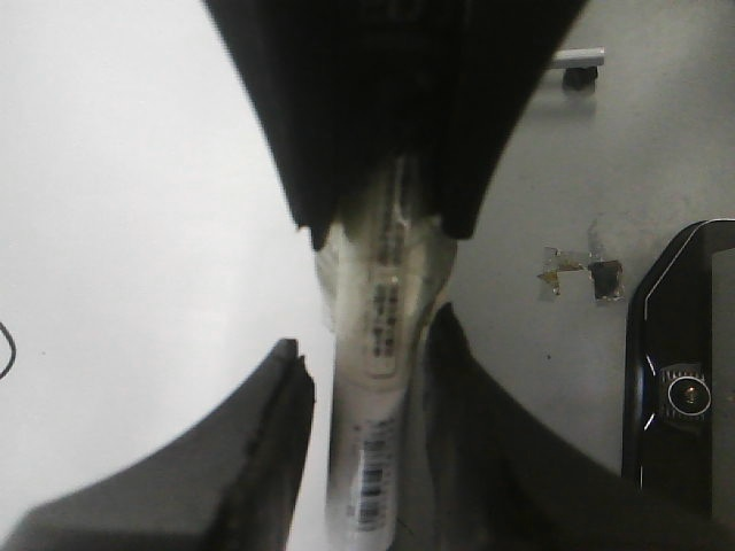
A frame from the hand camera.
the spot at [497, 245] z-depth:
107.4 cm
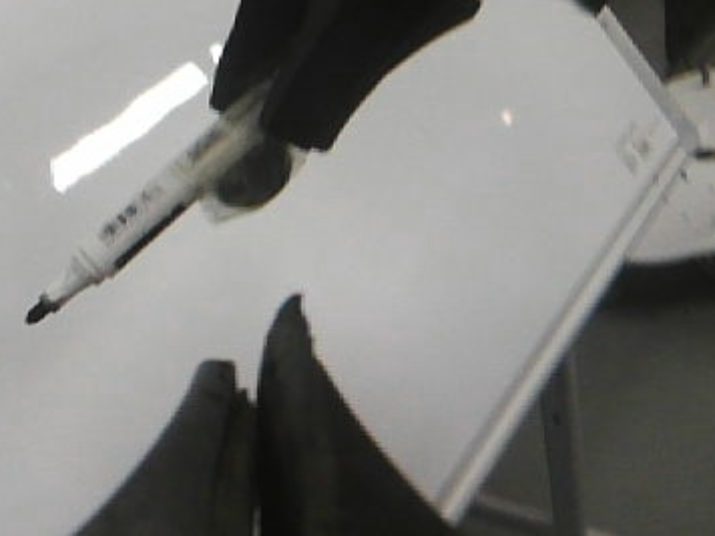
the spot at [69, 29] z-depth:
46.5 cm
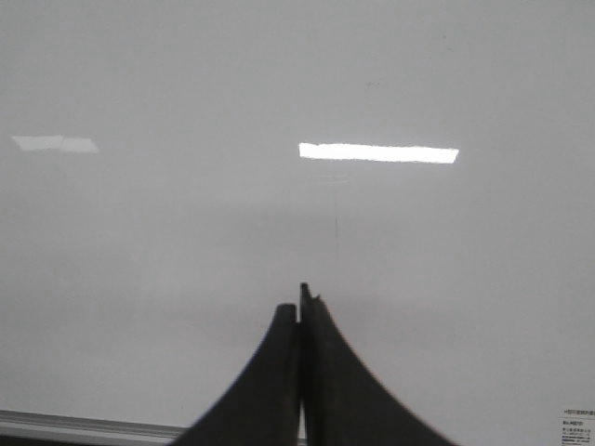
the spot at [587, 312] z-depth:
30.1 cm
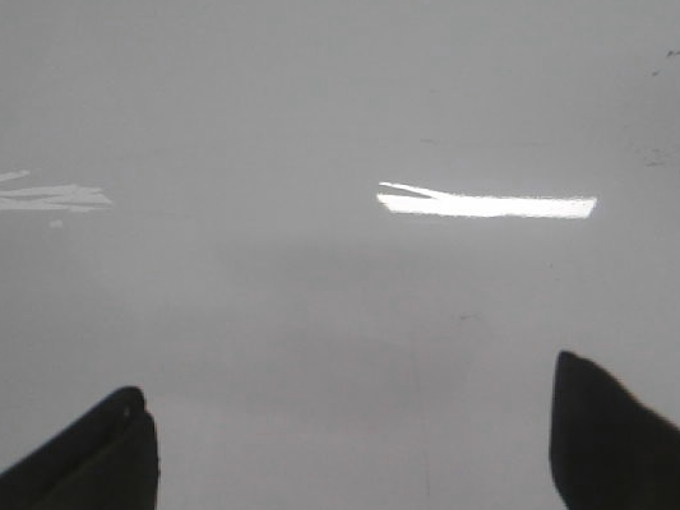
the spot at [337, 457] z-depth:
36.8 cm
